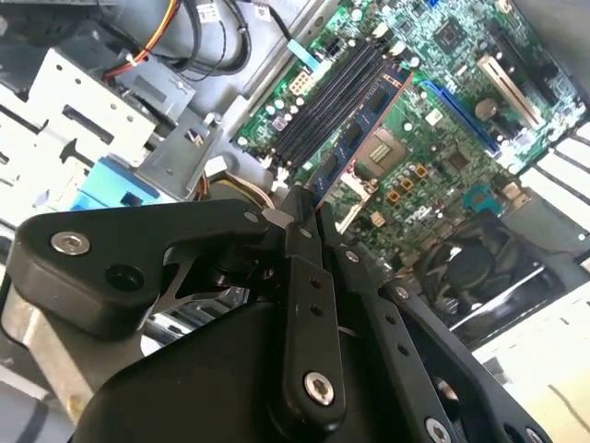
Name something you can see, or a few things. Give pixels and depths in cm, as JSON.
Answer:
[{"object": "ram", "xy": [359, 134], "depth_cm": 14.3}]

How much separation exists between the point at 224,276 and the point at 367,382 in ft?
0.166

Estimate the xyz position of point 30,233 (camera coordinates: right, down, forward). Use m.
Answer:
(-0.049, 0.002, 0.067)

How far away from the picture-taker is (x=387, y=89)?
0.450ft

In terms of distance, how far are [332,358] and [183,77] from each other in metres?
0.276

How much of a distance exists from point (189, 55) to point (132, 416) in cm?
33.2

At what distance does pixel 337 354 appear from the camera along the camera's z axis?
0.072 meters

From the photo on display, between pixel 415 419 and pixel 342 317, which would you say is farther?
pixel 342 317

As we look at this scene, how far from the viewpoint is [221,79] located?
341mm

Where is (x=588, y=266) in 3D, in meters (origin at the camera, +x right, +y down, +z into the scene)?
(0.210, 0.032, 0.258)

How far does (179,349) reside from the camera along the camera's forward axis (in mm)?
66

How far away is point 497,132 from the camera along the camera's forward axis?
351mm

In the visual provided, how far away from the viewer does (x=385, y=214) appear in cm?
39.8

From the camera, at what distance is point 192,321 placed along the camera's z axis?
0.928 feet

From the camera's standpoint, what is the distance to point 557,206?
1.041ft

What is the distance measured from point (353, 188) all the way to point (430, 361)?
0.940 feet

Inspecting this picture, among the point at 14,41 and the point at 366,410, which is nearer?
the point at 366,410

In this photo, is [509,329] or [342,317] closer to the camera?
[342,317]
